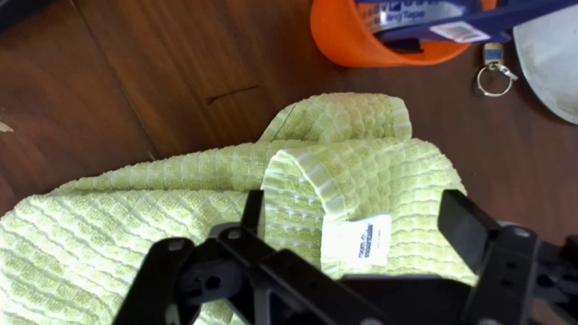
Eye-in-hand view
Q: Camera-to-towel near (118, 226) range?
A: Approx. 178 mm
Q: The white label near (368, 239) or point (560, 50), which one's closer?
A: The white label near (368, 239)
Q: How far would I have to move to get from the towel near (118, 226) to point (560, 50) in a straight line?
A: Approx. 345 mm
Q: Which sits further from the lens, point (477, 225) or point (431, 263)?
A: Point (431, 263)
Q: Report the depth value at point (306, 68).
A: Approx. 221 mm
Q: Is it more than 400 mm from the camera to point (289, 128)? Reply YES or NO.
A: NO
